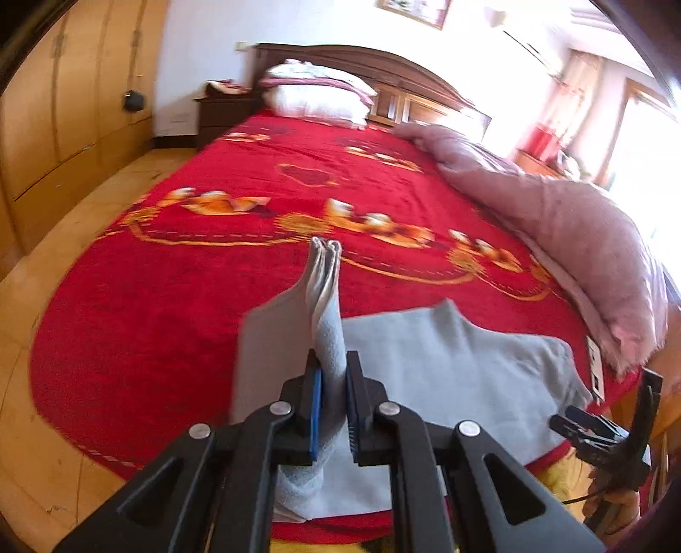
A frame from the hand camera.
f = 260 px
the point at x=120, y=196-to-point at x=487, y=131 depth gap: 0.62 meters
proximity winner the point at x=130, y=297 vs the point at x=264, y=100: The point at x=130, y=297
the point at x=135, y=137 z-depth: 1.42 meters
